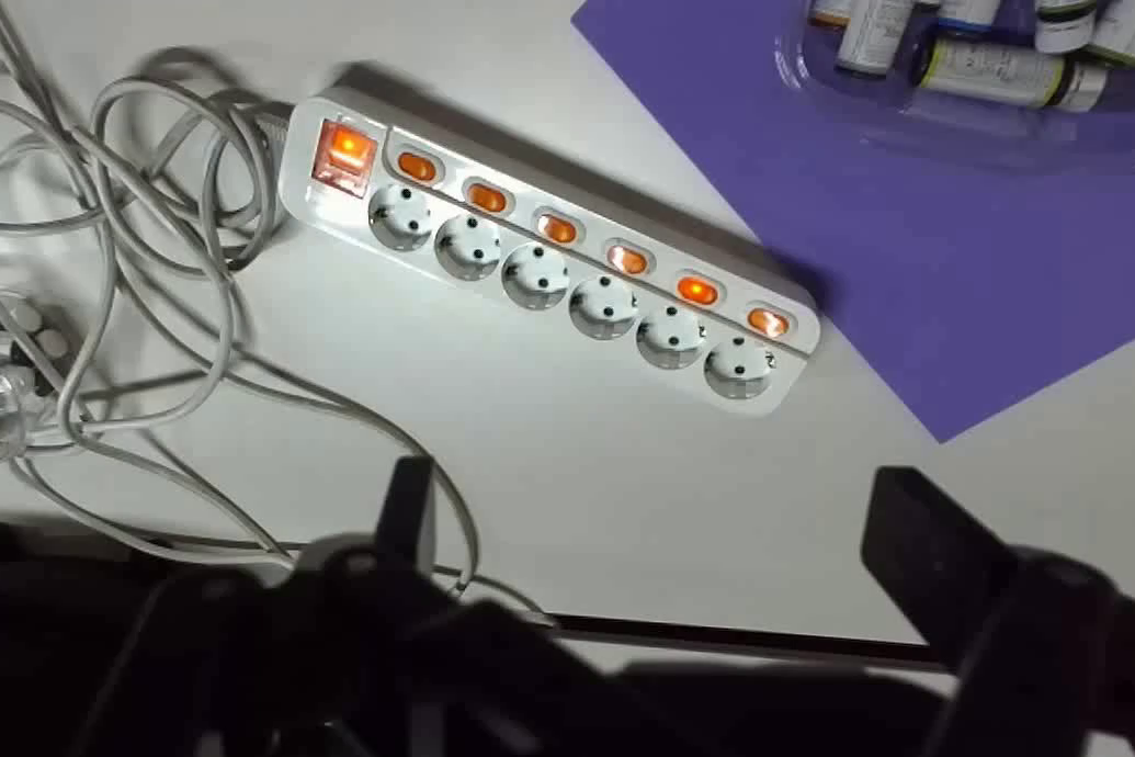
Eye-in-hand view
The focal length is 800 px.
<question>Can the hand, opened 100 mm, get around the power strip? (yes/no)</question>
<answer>yes</answer>
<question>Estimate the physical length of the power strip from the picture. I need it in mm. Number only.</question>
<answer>315</answer>
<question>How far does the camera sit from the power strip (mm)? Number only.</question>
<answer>449</answer>
